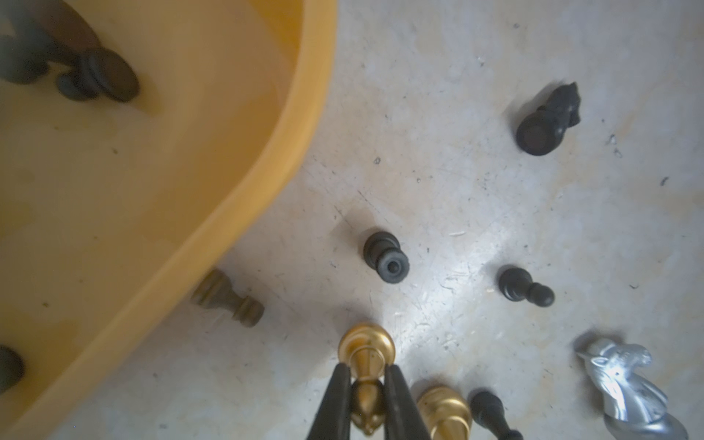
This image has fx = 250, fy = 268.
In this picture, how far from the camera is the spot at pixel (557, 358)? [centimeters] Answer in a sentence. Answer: The depth is 13.0 cm.
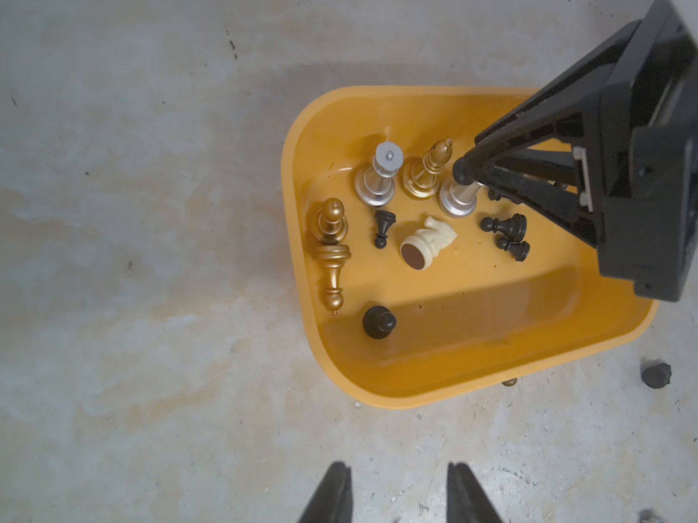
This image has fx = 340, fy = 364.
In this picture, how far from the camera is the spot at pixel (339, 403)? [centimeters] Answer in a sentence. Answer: The depth is 22.3 cm.
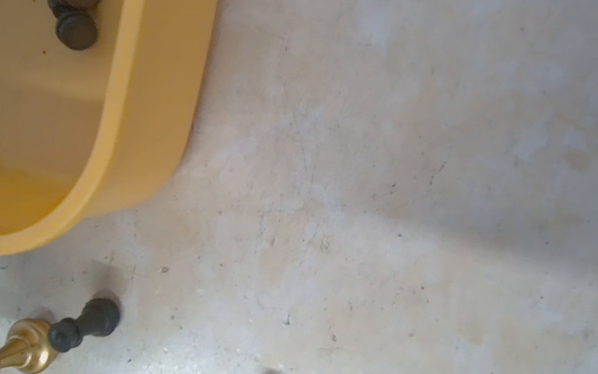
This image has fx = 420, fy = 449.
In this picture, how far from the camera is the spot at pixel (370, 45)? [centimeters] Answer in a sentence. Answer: The depth is 16.3 cm.
